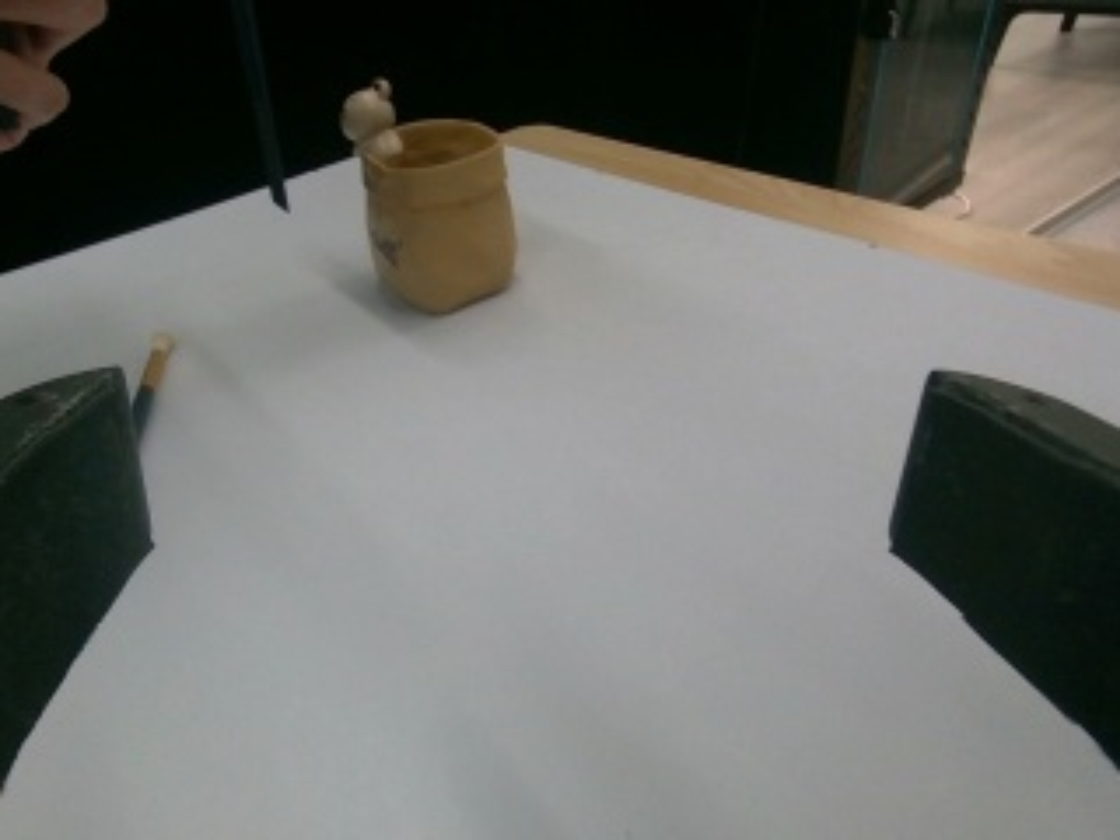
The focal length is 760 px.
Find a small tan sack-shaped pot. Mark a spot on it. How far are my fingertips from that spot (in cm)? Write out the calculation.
Where the fingertips would meet: at (538, 464), depth ≈ 11.2 cm
Small tan sack-shaped pot: at (439, 215), depth ≈ 36.0 cm
Forward = object depth − fingertip depth = 36.0 − 11.2 = 24.8 cm
Right of the fingertips ≈ -2.7 cm
Down from the fingertips ≈ -10.3 cm
Distance = √(forward² + right² + down²) = √(24.8² + (-2.7)² + (-10.3)²) = 27.0 cm
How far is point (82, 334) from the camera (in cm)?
42.9
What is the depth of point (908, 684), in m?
0.198
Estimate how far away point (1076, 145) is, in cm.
216.7
